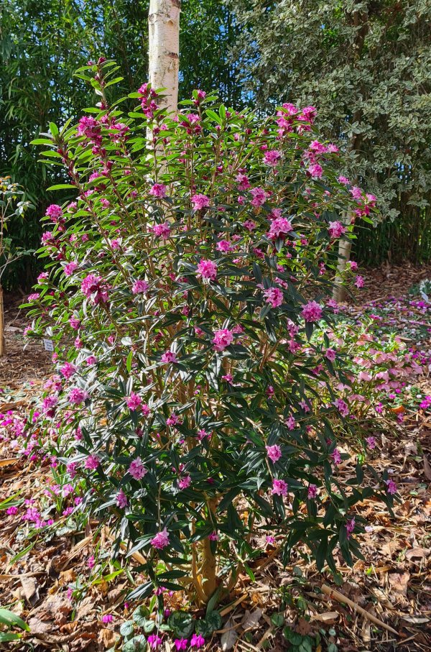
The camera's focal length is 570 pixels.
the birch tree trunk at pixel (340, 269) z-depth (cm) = 328.3
